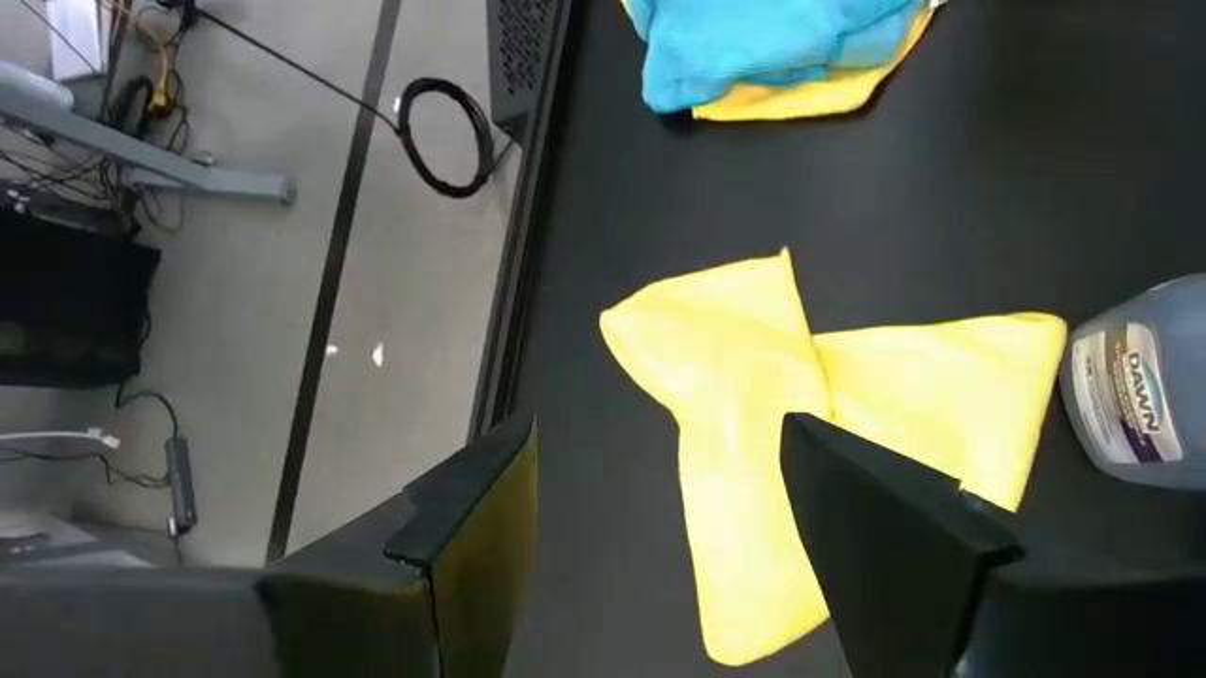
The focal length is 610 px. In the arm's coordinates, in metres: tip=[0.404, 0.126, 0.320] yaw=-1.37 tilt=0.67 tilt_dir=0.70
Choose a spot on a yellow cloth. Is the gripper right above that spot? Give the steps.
Yellow cloth: at (935, 388)
Going straight down, the gripper lands at: (801, 475)
Gap right in the picture ≈ 0.083 m
Gap up in the picture ≈ 0.050 m
Picture right, in the arm's axes = (cos(yaw), sin(yaw)) = (cos(-1.37), sin(-1.37)) = (0.199, -0.980)
Picture up, in the arm's axes = (-sin(yaw), cos(yaw)) = (0.980, 0.199)
Move = gap right · picture right + gap up · picture up = 0.083 · (0.199, -0.980) + 0.050 · (0.980, 0.199) = (0.066, -0.071) m
New position = tip + move = (0.404, 0.126) + (0.066, -0.071) = (0.470, 0.055) m
Length of the move = √(0.066² + (-0.071)²) = 0.097 m
Lined up (within 0.02 m)? 0.097 ≥ 0.02, so no
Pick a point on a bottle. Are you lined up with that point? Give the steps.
Bottle: at (1133, 373)
Going straight down, the gripper lands at: (801, 475)
Gap right in the picture ≈ 0.151 m
Gap up in the picture ≈ 0.041 m
Picture right, in the arm's axes = (cos(yaw), sin(yaw)) = (cos(-1.37), sin(-1.37)) = (0.199, -0.980)
Picture up, in the arm's axes = (-sin(yaw), cos(yaw)) = (0.980, 0.199)
Move = gap right · picture right + gap up · picture up = 0.151 · (0.199, -0.980) + 0.041 · (0.980, 0.199) = (0.070, -0.140) m
New position = tip + move = (0.404, 0.126) + (0.070, -0.140) = (0.474, -0.014) m
Length of the move = √(0.070² + (-0.140)²) = 0.157 m
Lined up (within 0.02 m)? 0.157 ≥ 0.02, so no
